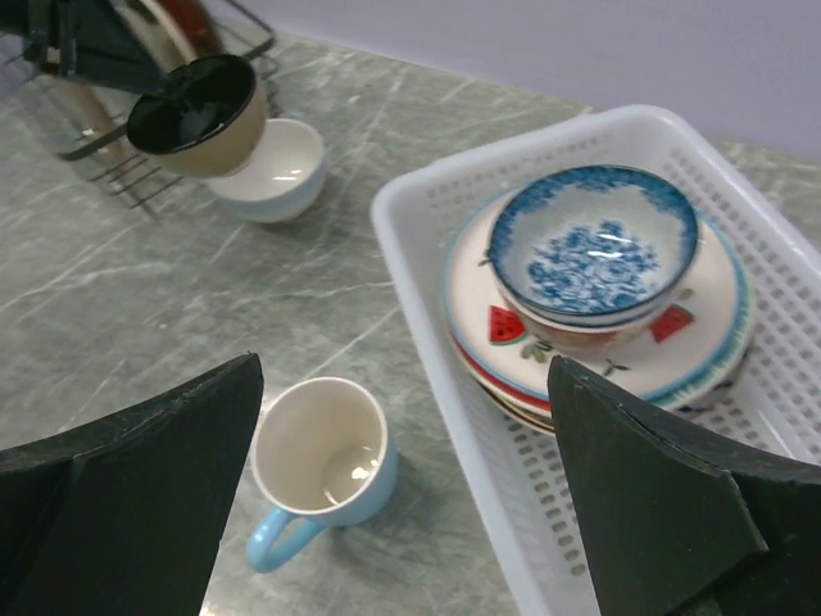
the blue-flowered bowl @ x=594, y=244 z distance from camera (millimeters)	344
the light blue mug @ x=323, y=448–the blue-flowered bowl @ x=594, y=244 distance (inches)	9.6
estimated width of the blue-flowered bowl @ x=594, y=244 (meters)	0.116
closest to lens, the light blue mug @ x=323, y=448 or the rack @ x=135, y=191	light blue mug
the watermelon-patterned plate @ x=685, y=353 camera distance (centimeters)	32.4
